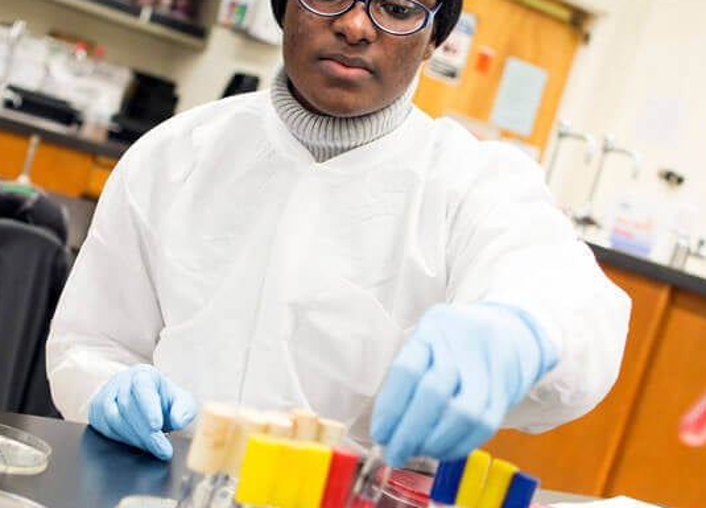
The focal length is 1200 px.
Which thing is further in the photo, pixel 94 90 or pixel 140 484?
pixel 94 90

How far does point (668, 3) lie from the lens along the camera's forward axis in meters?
5.97

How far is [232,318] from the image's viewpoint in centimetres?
165

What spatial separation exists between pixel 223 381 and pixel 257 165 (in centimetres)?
31

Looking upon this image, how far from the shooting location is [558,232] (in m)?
1.54

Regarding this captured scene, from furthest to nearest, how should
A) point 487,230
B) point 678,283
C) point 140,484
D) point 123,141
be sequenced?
point 123,141, point 678,283, point 487,230, point 140,484

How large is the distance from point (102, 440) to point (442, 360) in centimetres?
44

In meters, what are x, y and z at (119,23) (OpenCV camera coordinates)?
(-1.12, -1.12, 6.00)

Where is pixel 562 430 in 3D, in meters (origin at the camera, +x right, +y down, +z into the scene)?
(0.62, 0.52, 3.49)

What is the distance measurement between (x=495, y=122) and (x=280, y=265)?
14.2ft

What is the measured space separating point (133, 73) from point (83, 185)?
105 cm

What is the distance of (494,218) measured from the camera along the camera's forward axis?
1.59m

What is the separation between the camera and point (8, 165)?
191 inches

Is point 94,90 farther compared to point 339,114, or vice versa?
point 94,90

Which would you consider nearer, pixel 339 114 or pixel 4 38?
pixel 339 114

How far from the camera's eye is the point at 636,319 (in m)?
3.50

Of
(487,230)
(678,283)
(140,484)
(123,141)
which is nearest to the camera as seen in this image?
(140,484)

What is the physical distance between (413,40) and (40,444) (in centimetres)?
76

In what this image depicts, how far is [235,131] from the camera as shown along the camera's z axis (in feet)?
5.66

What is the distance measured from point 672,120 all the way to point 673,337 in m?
2.61

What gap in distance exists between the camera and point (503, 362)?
3.40 feet

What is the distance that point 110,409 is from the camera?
1.23 meters

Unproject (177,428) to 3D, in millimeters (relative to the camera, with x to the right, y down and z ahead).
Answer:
(-182, 183, 1272)
